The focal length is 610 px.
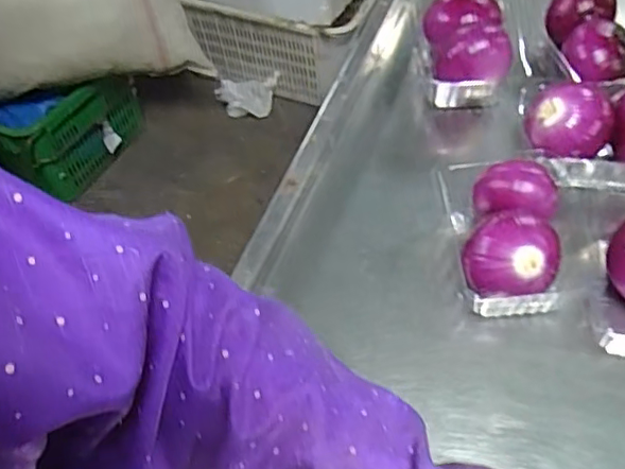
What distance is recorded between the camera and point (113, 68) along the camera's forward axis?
1.503 m

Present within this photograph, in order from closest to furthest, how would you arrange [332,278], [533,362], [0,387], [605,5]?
[0,387], [533,362], [332,278], [605,5]

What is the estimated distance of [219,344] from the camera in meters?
0.274

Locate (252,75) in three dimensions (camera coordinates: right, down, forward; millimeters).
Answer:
(-176, -448, 1872)

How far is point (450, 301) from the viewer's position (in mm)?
599

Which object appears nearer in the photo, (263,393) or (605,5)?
(263,393)

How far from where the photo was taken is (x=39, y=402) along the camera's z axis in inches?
7.79

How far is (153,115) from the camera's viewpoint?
6.129ft

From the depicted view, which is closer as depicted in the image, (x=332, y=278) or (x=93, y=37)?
(x=332, y=278)

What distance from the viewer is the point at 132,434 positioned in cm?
26.1

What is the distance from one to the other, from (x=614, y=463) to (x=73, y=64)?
1392 mm

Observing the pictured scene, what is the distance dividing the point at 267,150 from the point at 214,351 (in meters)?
1.460

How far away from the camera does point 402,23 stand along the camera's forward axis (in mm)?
880

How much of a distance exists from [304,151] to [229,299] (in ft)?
1.346

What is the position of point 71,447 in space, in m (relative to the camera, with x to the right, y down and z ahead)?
(-0.108, 0.096, 0.264)

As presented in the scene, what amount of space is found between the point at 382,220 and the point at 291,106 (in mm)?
1294

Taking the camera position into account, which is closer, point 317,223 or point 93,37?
point 317,223

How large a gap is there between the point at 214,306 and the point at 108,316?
58 mm

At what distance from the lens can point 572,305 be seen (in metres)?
0.574

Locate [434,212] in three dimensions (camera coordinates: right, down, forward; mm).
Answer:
(131, -19, 670)

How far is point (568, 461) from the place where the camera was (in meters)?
0.491

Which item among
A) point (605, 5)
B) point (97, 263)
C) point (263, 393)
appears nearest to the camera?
point (97, 263)

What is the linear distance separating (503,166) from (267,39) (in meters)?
1.280
